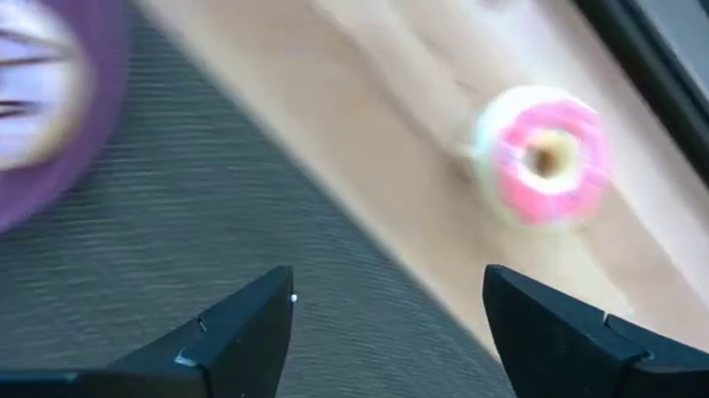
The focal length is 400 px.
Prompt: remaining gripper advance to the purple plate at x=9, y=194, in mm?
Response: About 95 mm.

